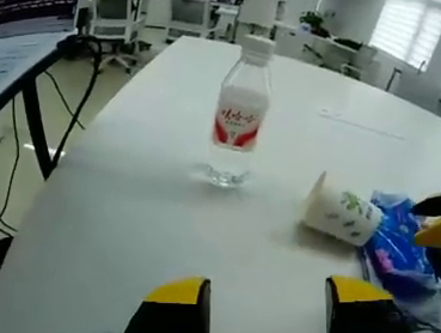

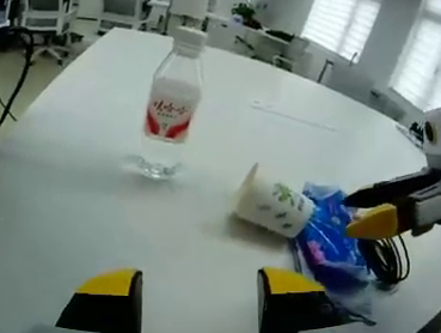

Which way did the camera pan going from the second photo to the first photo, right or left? left
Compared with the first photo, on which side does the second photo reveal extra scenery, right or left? right
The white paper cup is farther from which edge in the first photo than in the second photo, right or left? left
